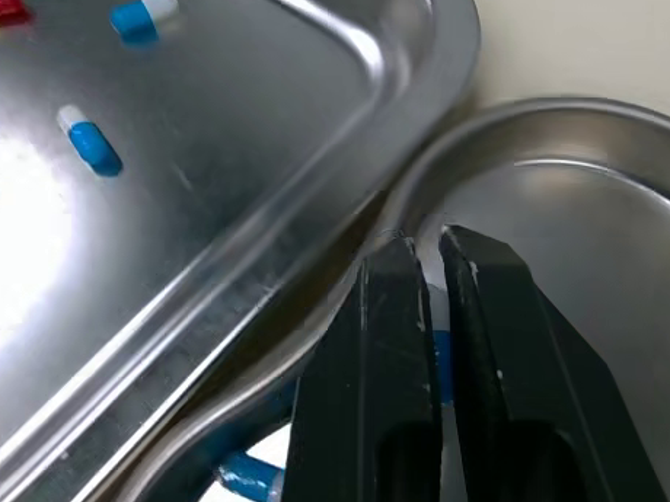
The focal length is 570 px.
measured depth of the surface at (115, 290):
14.3 centimeters
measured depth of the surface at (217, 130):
16.2 centimeters
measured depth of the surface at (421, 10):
15.2 centimeters
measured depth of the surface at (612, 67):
16.4 centimeters
